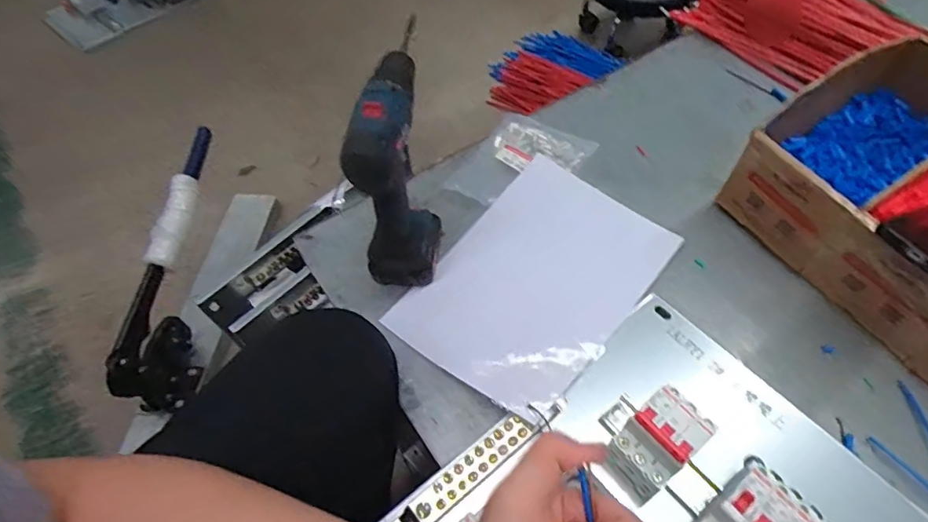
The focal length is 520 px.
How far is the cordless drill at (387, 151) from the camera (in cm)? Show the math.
Edge pixels: (385, 53), (417, 287)
Real size: about 23.6 cm
Size in the image = sqrt((417 - 385)^2 + (287 - 53)^2) = 236 px
Depth = focal length * real size / size in the image = 520 * 23.6 / 236 = 52.0 cm
